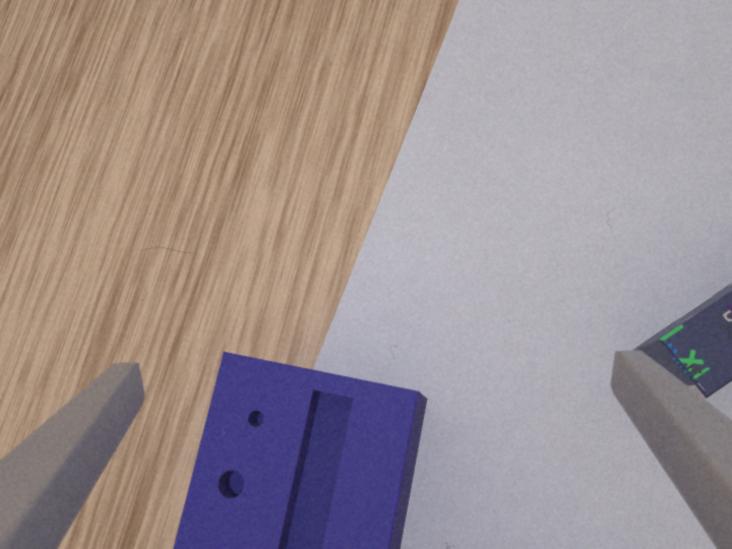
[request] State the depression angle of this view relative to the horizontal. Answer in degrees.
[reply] 74
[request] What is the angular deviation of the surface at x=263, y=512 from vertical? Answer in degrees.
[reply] 90
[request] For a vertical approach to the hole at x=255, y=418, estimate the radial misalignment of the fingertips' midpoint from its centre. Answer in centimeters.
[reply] 4
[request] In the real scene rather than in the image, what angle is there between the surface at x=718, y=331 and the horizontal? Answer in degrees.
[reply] 0
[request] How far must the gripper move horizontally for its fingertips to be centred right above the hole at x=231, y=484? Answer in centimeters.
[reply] 5
